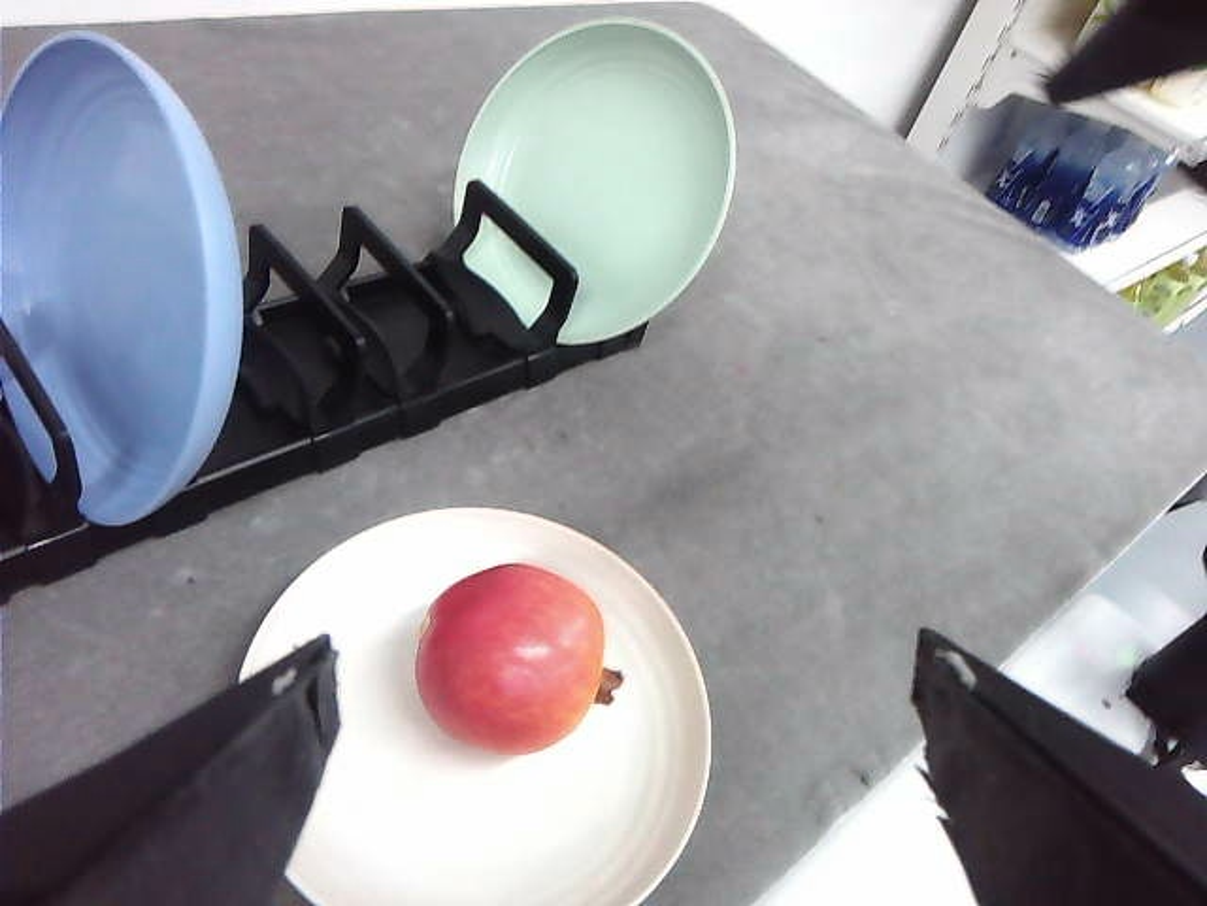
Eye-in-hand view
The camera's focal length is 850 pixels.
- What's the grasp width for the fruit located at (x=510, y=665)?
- Around 3.2in
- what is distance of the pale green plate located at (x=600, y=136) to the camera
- Around 22.3in
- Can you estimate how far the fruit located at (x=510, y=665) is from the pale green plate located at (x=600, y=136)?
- Around 14.5in
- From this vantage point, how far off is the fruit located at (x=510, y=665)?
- Around 13.5in
